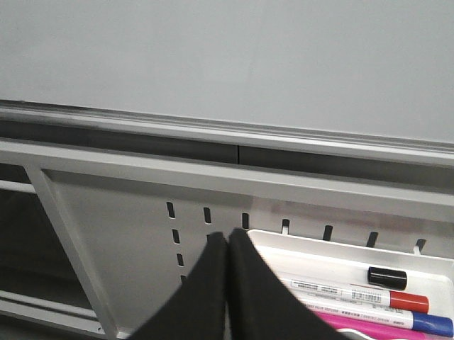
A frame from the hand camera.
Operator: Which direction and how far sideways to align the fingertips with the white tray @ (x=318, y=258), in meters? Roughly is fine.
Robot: right 0.09
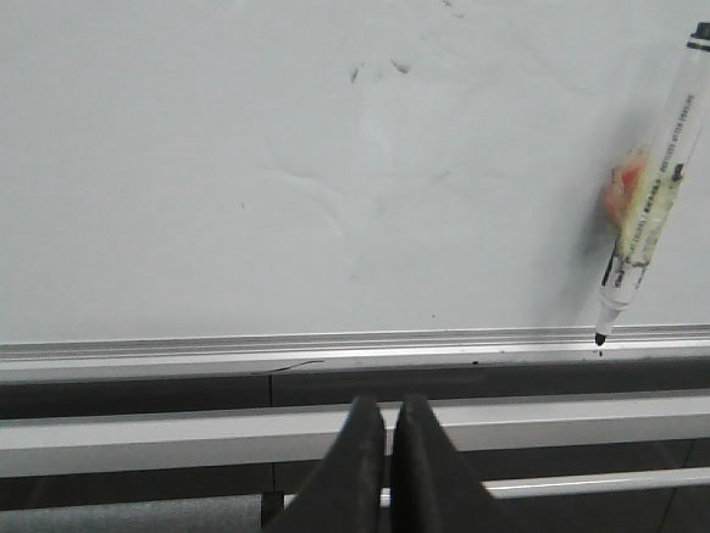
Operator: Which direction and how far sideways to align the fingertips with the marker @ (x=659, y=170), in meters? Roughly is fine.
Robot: right 0.11
